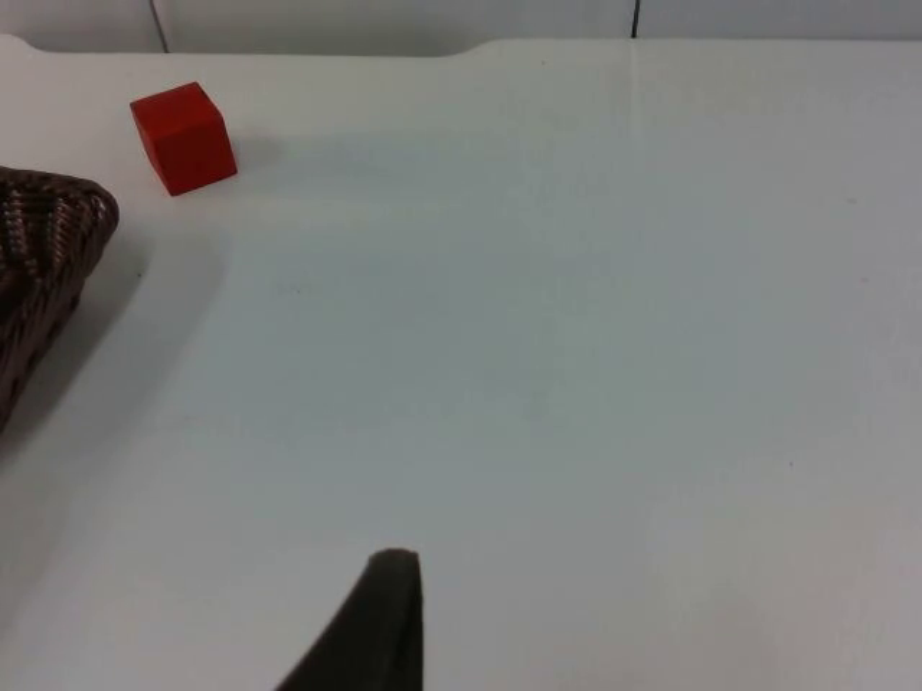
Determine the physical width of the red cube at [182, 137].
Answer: 5.4 centimetres
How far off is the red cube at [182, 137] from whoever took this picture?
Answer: 58.0 centimetres
